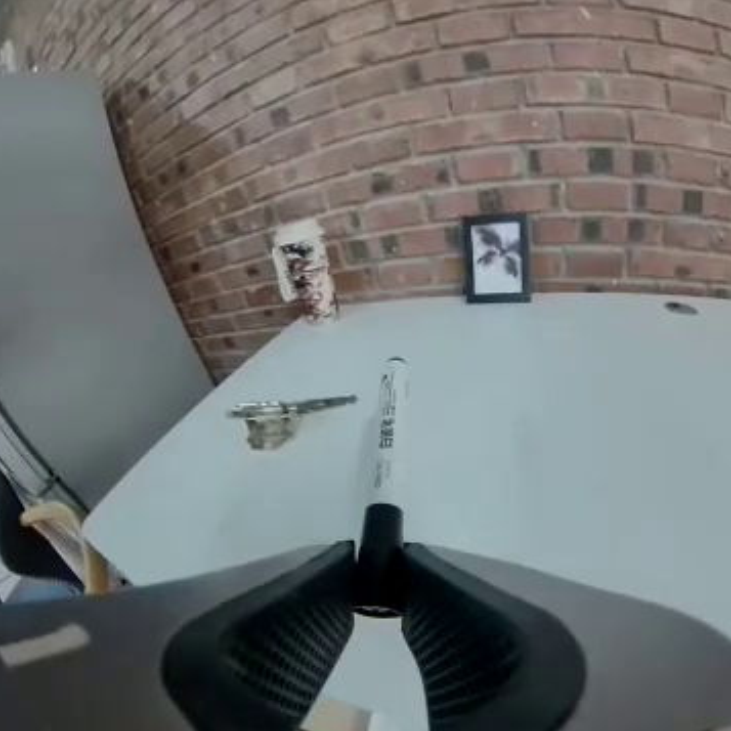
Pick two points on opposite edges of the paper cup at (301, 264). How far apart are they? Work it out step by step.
Actual size ≈ 16.8 cm
Edge pixels: (292, 224), (313, 318)
Size in pixels = sqrt((313 - 292)^2 + (318 - 224)^2) = 96 px
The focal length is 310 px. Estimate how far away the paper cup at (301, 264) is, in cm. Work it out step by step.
Depth = focal length * actual size / size in pixels = 310 * 16.8 / 96 = 54.2 cm
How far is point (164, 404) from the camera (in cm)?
69.1
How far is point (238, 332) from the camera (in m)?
0.789
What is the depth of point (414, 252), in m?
0.539
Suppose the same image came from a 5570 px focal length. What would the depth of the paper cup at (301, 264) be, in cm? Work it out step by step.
Depth = focal length * actual size / size in pixels = 5570 * 16.8 / 96 = 974.8 cm
